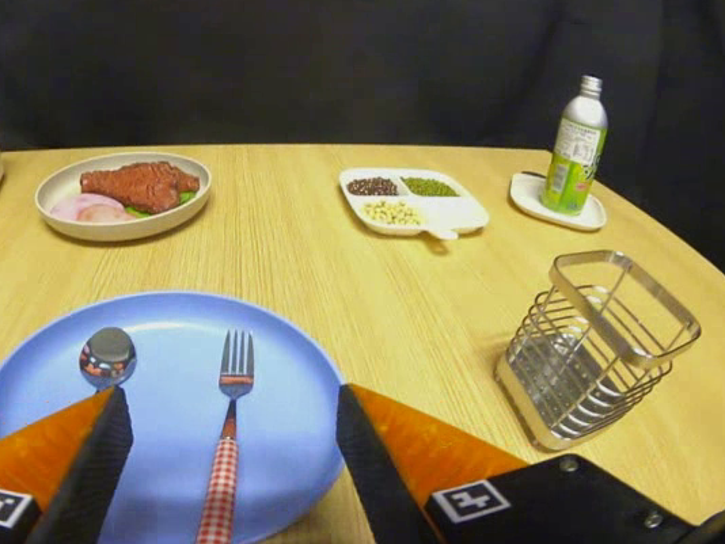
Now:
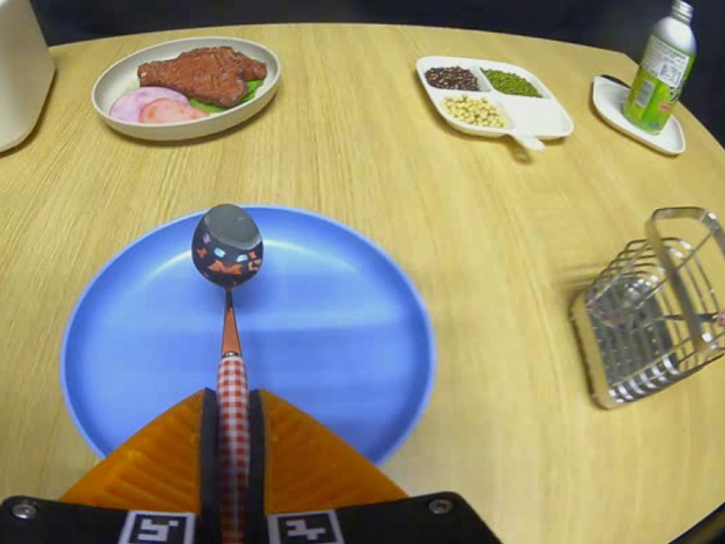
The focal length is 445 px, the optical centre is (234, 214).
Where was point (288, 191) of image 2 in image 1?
[212, 286]
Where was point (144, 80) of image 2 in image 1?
[85, 187]
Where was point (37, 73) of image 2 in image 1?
out of view
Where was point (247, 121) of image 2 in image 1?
[178, 227]
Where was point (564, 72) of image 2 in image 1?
[483, 174]
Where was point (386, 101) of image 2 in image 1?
[309, 210]
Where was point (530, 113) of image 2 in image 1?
[446, 210]
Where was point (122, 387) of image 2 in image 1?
hidden
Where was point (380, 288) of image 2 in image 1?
[299, 361]
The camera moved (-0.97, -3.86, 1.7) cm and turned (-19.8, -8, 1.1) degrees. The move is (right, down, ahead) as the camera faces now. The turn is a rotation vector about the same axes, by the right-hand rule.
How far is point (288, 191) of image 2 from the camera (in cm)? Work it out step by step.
In image 1: (212, 286)
Lens distortion: too large to triangulate
Depth by eye ≈ 34.4 cm
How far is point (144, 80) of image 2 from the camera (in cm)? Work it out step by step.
In image 1: (85, 187)
Lens distortion: too large to triangulate
Depth by eye ≈ 46.7 cm
